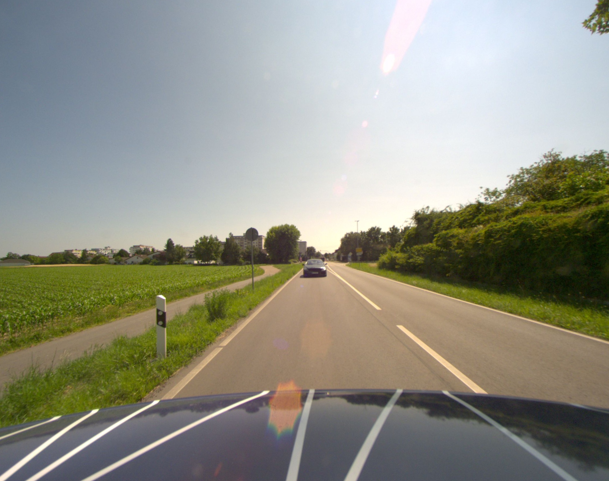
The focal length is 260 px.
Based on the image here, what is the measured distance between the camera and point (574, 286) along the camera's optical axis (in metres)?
7.49

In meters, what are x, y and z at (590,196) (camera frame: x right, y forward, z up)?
(9.84, 8.70, 1.47)

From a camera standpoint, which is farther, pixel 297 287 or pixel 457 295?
pixel 297 287

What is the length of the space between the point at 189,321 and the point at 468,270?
12592 mm

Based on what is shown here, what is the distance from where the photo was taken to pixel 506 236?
10088 mm

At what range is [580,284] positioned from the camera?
726cm

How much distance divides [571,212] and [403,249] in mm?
16723

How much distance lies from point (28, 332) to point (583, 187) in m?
21.5

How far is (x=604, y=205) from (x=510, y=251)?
278 cm

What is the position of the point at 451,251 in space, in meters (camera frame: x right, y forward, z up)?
(8.34, 14.36, -0.62)

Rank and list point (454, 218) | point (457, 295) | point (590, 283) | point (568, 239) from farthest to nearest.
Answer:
point (454, 218) > point (457, 295) > point (568, 239) > point (590, 283)

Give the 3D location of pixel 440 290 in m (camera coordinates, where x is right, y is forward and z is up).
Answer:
(6.30, 11.58, -2.29)

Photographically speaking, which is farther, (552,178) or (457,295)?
(552,178)

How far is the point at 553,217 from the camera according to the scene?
8.89 m

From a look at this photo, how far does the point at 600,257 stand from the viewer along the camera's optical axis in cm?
681

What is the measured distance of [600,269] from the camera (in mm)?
6804

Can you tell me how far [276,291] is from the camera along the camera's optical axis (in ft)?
42.0

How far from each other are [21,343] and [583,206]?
58.4 ft

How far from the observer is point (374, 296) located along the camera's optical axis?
1043cm

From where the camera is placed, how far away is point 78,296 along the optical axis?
19570 millimetres

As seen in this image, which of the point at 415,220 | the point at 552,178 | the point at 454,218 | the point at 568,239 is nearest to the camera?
the point at 568,239

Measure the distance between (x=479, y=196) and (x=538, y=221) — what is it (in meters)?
11.4

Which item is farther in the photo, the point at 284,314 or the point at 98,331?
the point at 98,331
